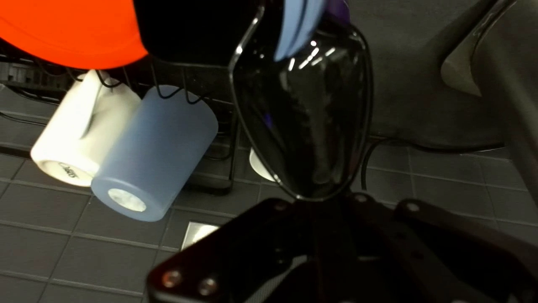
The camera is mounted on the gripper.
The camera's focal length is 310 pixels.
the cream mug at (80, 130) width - 6.6 cm
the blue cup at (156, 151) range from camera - 28.7 cm
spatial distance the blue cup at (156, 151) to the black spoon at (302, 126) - 20.9 cm
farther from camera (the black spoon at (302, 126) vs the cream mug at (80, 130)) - the cream mug
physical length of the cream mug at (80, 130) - 10.6 cm
